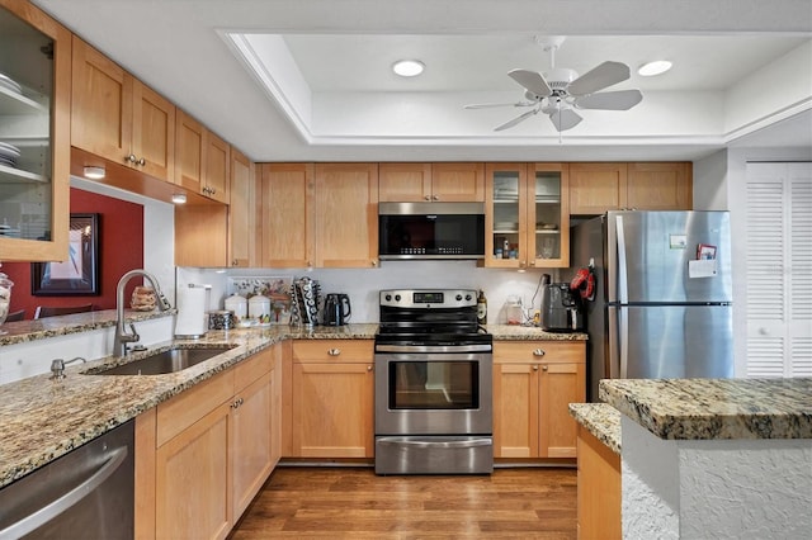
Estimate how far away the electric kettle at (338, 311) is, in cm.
327.9
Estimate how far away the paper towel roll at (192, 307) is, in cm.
254.9
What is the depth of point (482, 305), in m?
3.424
